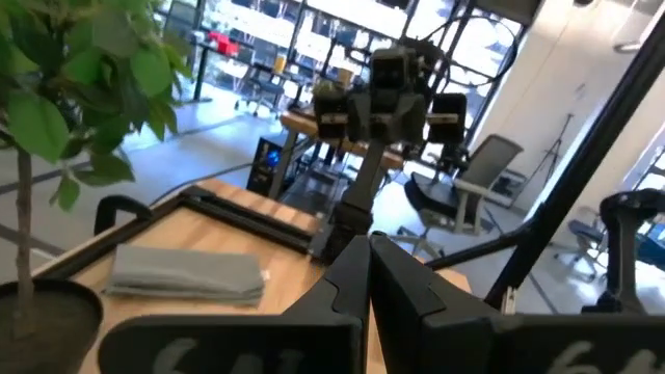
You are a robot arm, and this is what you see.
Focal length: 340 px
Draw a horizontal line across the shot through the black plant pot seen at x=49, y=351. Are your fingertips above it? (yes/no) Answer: Yes.
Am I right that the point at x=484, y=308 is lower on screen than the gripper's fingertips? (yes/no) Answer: Yes.
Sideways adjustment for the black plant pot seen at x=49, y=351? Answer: Roughly 277 millimetres left.
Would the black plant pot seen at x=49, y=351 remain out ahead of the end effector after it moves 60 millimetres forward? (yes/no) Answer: yes
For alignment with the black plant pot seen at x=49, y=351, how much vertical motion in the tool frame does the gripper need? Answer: Move 192 millimetres down.
